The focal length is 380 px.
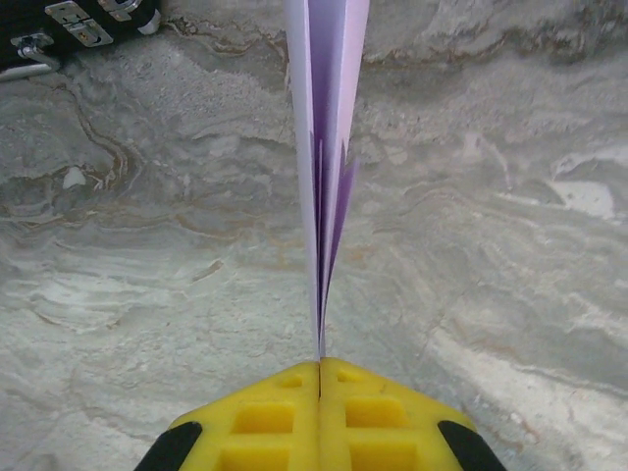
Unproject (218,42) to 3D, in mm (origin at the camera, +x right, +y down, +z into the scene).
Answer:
(-77, -153, 302)

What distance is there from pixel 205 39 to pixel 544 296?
304 mm

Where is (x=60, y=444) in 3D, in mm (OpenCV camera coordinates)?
(-178, 146, 264)

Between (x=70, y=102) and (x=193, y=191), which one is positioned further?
(x=70, y=102)

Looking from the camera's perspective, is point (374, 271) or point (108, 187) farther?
point (108, 187)

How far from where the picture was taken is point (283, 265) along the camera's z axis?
0.25 metres

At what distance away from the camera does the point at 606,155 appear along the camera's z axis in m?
0.22

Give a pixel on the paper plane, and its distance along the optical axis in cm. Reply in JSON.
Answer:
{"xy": [327, 147], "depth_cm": 10.1}

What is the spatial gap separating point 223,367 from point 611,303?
229 millimetres

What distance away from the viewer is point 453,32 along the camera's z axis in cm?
25.7

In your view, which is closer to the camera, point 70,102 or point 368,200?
point 368,200

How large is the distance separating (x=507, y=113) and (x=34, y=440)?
15.36 inches

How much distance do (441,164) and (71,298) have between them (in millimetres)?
283

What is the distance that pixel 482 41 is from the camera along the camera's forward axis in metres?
0.25

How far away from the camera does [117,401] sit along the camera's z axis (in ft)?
0.86

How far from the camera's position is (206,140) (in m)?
0.29

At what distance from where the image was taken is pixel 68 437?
0.867ft

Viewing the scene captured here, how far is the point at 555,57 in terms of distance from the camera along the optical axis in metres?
0.24
